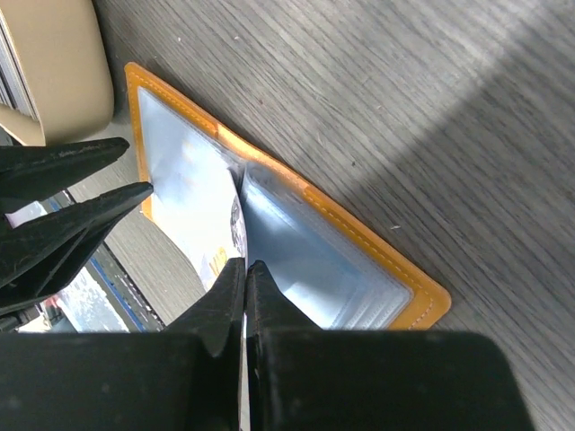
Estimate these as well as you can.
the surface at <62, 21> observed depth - 15.9cm
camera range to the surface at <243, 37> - 12.6cm
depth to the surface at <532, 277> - 10.0cm
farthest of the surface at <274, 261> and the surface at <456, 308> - The surface at <274, 261>
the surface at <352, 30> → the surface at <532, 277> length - 7.6cm
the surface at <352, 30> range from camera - 10.1cm
